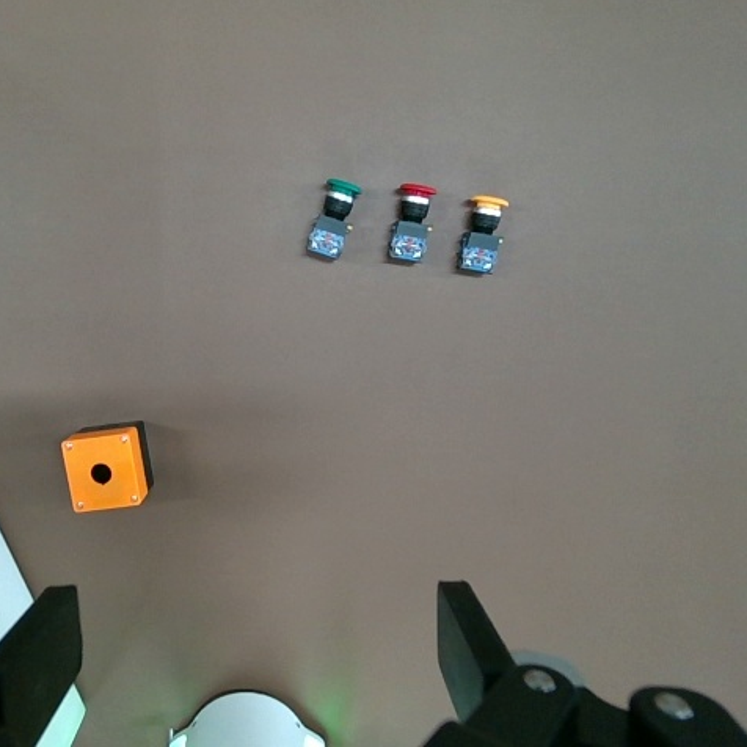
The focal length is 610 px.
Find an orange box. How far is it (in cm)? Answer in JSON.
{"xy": [109, 468], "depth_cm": 63.9}
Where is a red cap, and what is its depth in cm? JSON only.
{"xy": [408, 189], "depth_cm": 62.9}
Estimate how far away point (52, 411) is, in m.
0.69
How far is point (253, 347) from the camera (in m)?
0.68
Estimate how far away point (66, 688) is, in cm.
14.0
